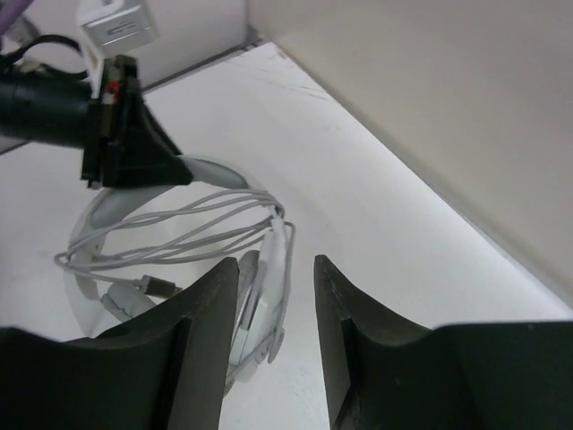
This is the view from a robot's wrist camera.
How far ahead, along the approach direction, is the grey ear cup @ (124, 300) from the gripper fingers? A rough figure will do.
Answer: 49 mm
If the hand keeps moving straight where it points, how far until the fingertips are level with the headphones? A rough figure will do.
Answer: 59 mm
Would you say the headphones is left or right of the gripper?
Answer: left
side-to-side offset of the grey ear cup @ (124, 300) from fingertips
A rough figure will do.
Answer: left 125 mm
